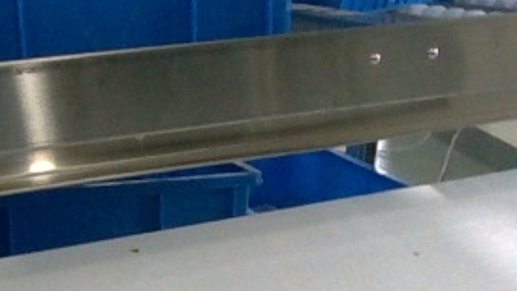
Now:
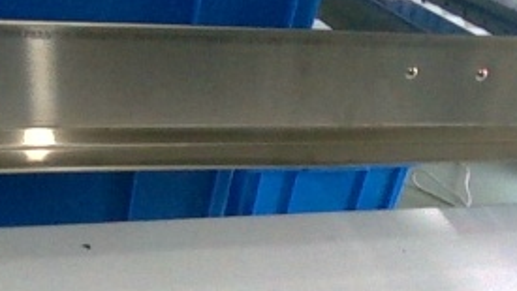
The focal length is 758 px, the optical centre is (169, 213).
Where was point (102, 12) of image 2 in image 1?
[120, 46]
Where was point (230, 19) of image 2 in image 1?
[221, 38]
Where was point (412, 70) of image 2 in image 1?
[375, 56]
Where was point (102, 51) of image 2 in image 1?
[126, 70]
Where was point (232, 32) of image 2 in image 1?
[224, 42]
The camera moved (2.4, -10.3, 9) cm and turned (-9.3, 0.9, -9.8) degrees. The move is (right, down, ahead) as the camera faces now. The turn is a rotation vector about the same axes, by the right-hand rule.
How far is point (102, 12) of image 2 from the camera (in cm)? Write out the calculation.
Match in image 1: (120, 46)
Lens distortion: small
Corrected for the turn = (120, 46) rotated by (9.3, -0.9, 9.8) degrees = (147, -96)
Shift in y = -96 - 12 = -108 px
Pixels from centre = -96 - 213 = -309 px
Depth = (focal length * move down - pixels from centre * move ahead) / shift = (758 * (-10.3) - (-309) * 9) / (-108) = (-7807.4 - (-2781)) / (-108) = -5026.4 / (-108) = 46.5 cm
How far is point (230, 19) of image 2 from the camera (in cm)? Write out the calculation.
Match in image 1: (221, 38)
Lens distortion: small
Corrected for the turn = (221, 38) rotated by (9.3, -0.9, 9.8) degrees = (253, -86)
Shift in y = -86 - 19 = -105 px
Pixels from centre = -86 - 213 = -299 px
Depth = (focal length * move down - pixels from centre * move ahead) / shift = (758 * (-10.3) - (-299) * 9) / (-105) = (-7807.4 - (-2691)) / (-105) = -5116.4 / (-105) = 48.7 cm
